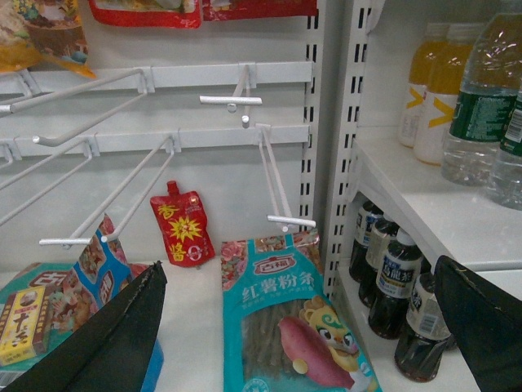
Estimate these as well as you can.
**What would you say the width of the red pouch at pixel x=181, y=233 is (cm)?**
9.3 centimeters

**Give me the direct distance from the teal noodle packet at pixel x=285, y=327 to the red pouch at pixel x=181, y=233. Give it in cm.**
27.8 centimeters

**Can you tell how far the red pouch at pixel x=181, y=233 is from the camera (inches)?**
24.7 inches

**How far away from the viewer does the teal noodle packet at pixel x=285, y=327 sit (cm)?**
46.6 centimeters

